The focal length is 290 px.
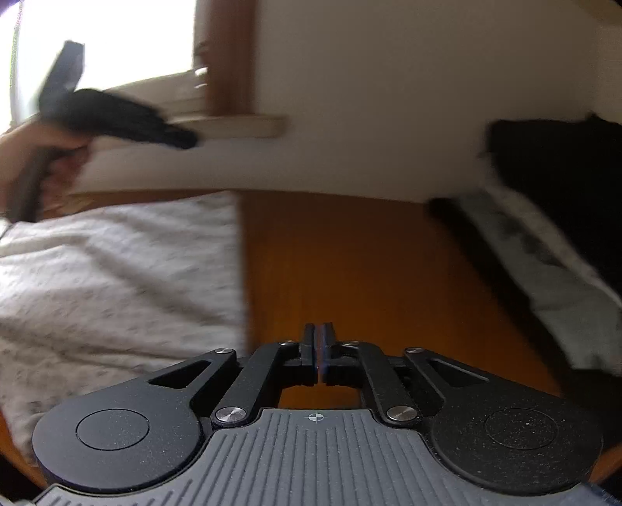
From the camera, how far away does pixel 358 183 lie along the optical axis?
1.290ft

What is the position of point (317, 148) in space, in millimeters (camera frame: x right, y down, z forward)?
(2, -161, 379)

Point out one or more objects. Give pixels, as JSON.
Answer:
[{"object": "worktop", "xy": [331, 252]}]

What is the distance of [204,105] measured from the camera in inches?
13.75

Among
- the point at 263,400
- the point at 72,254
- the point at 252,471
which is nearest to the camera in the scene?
the point at 252,471

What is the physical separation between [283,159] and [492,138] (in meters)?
0.30

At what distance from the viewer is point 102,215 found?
27.1 cm

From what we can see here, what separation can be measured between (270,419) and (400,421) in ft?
0.09

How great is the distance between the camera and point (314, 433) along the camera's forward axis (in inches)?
2.01

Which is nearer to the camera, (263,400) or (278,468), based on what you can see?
(278,468)

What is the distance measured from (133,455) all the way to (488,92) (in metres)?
0.46

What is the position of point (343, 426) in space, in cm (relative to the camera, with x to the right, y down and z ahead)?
(0.6, 3.3, 5.3)

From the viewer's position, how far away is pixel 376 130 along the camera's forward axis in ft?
1.16

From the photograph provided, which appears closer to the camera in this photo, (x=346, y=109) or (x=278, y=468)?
(x=278, y=468)

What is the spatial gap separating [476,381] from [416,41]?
1.302 ft

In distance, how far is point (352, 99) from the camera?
13.25 inches

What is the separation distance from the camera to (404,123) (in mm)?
340

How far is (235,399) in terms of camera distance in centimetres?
6.1
